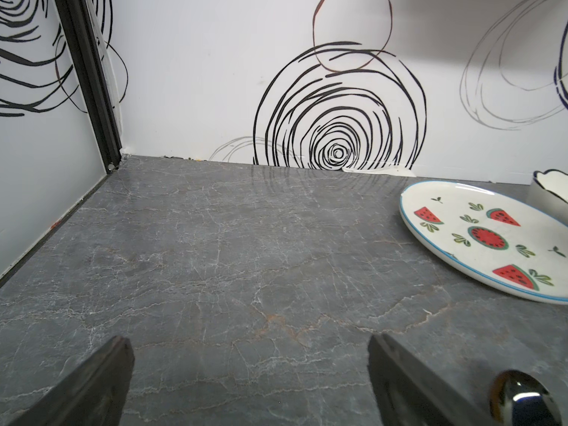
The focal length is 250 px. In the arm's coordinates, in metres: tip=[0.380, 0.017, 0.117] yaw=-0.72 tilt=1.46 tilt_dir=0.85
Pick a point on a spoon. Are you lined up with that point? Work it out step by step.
Spoon: pixel (524, 404)
Going straight down, the gripper lands: below the image
Error right in the image ≈ 0.190 m
Error up in the image ≈ 0.020 m
Image right, in the arm's axes = (cos(yaw), sin(yaw)) = (cos(-0.72), sin(-0.72)) = (0.752, -0.659)
Image up, in the arm's axes = (-sin(yaw), cos(yaw)) = (0.659, 0.752)
Move = error right × image right + error up × image up = 0.190 × (0.752, -0.659) + 0.020 × (0.659, 0.752) = (0.156, -0.110) m
New position = tip + move = (0.380, 0.017) + (0.156, -0.110) = (0.536, -0.093) m
Distance to move = √(0.156² + (-0.110)²) = 0.191 m
Lined up (within 0.02 m)? 0.191 ≥ 0.02, so no
